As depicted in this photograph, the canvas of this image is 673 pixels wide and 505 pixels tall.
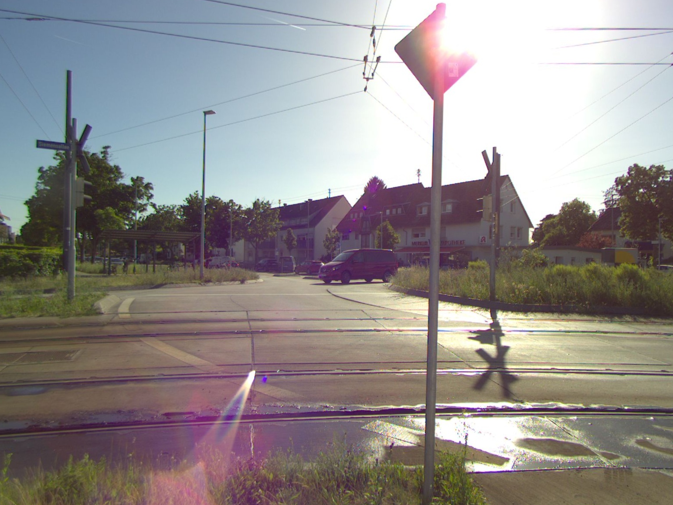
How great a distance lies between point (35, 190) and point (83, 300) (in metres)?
48.1

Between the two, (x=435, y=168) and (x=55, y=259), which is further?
(x=55, y=259)

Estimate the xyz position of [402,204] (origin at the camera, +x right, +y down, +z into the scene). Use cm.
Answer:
(873, -611, 5648)

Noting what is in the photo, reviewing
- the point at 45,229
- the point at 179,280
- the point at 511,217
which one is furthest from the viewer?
the point at 45,229

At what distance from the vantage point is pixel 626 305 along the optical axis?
457 inches

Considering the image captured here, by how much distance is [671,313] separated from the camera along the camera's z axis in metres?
11.0

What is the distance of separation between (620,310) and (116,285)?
18.1 m

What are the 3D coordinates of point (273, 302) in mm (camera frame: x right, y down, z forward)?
(-1746, 1330, 11928)

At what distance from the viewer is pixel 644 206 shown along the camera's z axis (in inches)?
1665

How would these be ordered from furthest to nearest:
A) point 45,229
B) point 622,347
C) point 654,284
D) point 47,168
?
1. point 45,229
2. point 47,168
3. point 654,284
4. point 622,347

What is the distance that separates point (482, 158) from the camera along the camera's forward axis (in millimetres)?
13369

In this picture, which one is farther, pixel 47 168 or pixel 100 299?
pixel 47 168

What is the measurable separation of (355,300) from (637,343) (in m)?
6.97

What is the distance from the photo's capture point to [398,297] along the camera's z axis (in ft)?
43.0

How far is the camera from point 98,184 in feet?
142

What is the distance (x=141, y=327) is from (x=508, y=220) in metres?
47.2

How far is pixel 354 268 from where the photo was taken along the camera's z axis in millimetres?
24618

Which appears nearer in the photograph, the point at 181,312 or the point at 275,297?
the point at 181,312

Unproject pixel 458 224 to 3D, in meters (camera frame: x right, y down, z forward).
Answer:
(13.50, -3.01, 47.58)

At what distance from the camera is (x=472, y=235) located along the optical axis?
4604 cm

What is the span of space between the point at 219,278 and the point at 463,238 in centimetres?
3153

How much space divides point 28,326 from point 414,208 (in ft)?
163

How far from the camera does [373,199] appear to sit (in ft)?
210
